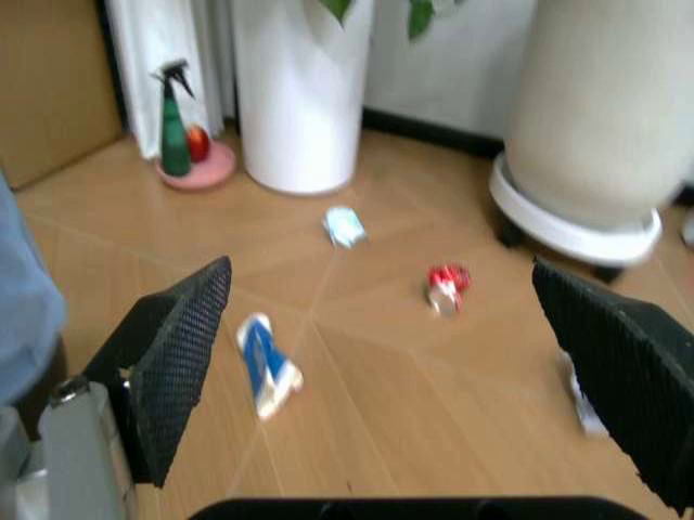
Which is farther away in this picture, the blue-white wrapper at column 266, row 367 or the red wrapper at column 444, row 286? the red wrapper
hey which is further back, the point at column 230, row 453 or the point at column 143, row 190 the point at column 143, row 190
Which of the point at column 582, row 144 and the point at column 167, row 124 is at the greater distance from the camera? the point at column 167, row 124
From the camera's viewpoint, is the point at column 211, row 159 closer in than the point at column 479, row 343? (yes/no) no
